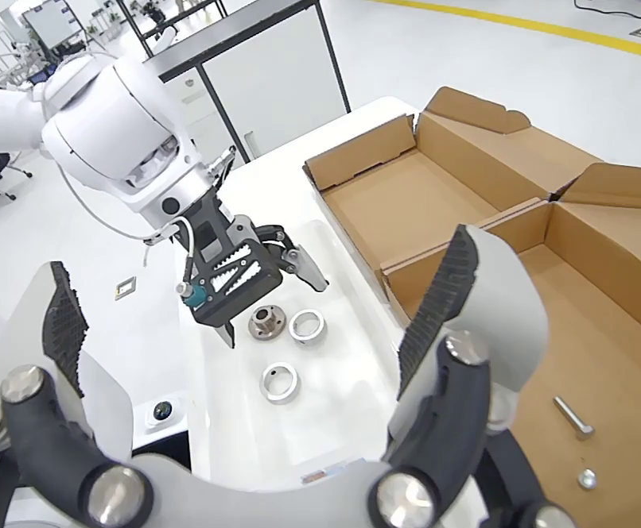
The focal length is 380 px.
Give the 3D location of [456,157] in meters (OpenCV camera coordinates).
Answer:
(0.211, -0.171, 0.635)

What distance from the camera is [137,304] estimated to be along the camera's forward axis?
1721mm

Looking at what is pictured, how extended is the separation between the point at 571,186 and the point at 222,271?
16.69 inches

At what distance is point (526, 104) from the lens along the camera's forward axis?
73.67 inches

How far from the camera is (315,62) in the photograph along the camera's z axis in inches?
42.38

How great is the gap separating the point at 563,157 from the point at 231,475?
2.352 feet

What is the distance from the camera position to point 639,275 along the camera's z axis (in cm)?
39.8

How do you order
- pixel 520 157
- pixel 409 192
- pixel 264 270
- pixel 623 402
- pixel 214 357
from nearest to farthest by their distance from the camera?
pixel 264 270 < pixel 623 402 < pixel 214 357 < pixel 520 157 < pixel 409 192

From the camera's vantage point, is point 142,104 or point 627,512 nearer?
point 142,104

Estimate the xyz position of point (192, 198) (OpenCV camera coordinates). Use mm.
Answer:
(-111, -55, 312)

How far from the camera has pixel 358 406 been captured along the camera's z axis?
0.44 metres

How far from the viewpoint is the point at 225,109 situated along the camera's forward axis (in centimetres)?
106.0

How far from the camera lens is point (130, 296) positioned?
5.853 feet

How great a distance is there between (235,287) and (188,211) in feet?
0.32

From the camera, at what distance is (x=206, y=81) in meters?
0.99

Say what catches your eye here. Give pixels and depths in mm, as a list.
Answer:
- nut [588,479]: 341 mm

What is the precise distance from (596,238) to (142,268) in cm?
192.2

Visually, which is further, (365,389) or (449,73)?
(449,73)
